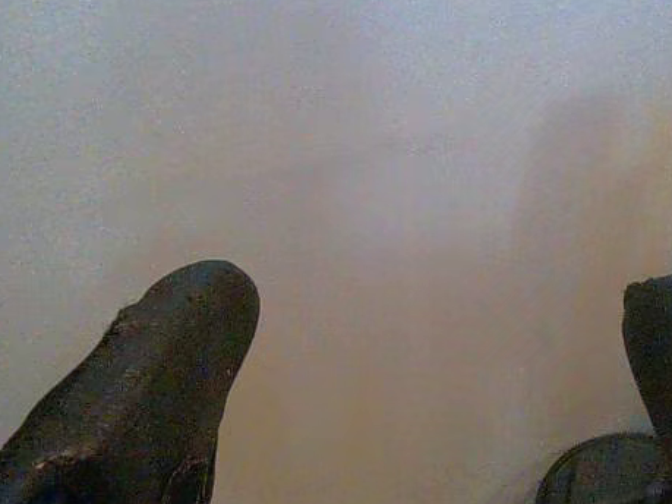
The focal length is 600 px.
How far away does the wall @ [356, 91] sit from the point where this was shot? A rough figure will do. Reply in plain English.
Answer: 39 centimeters, roughly.
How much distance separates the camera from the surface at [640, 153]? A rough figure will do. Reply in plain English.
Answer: About 46 centimeters.
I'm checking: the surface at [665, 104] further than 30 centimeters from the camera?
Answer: Yes
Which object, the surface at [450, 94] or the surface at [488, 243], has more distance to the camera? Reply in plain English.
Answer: The surface at [488, 243] is the more distant one.
